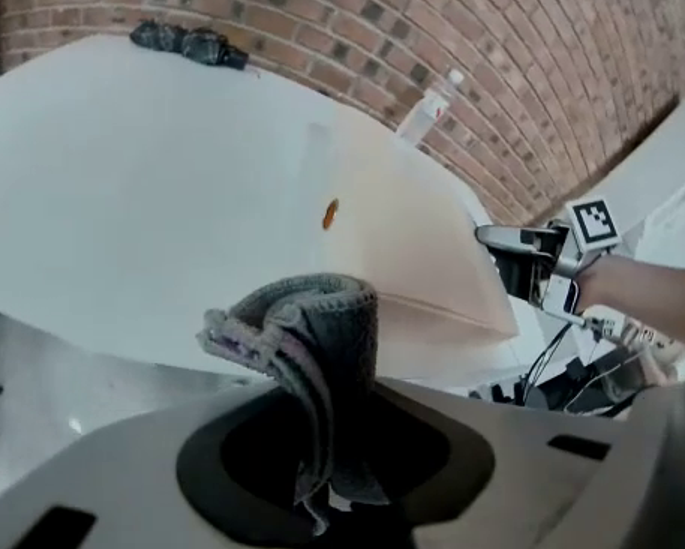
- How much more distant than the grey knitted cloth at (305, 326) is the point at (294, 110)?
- 274 millimeters
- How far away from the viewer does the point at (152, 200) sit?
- 147 millimeters
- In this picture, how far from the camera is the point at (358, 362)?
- 75 millimeters
